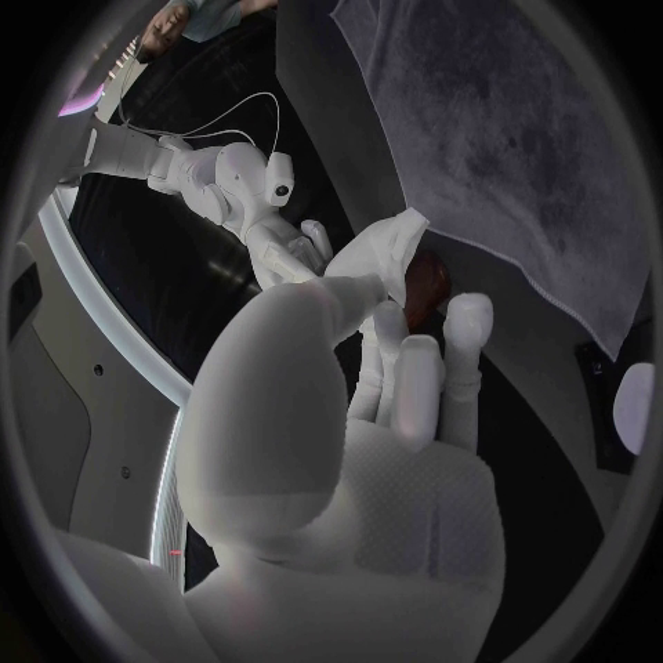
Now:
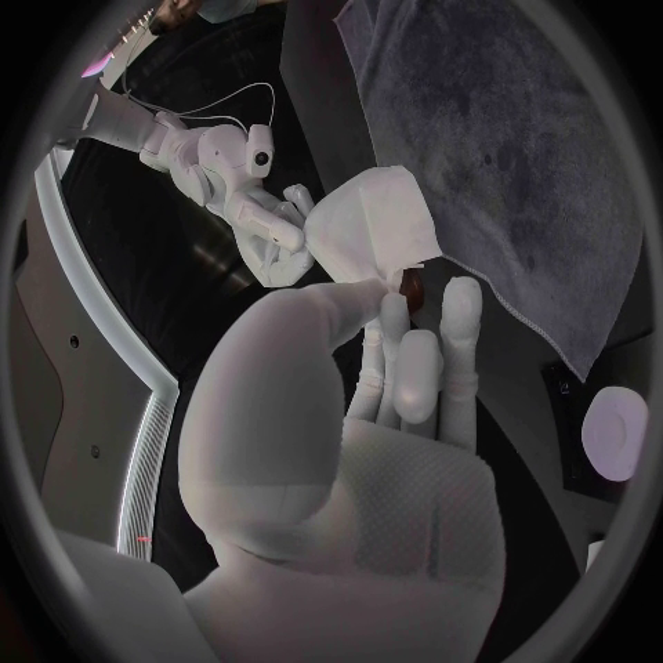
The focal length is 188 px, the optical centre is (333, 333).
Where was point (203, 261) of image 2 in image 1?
[220, 276]
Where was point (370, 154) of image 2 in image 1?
[384, 147]
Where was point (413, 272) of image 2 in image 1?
[438, 262]
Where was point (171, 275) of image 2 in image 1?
[189, 294]
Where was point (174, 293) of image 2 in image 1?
[194, 311]
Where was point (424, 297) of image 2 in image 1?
[451, 286]
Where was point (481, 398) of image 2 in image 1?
[514, 383]
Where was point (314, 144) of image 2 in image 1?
[321, 144]
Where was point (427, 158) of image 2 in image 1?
[447, 145]
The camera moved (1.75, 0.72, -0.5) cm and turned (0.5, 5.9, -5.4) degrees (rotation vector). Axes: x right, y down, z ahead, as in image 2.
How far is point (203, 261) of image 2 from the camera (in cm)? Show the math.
In image 1: (220, 276)
Lens distortion: too large to triangulate
Estimated depth ≈ 92.7 cm
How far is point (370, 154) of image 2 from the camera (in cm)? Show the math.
In image 1: (384, 147)
Lens distortion: too large to triangulate
Estimated depth ≈ 24.8 cm
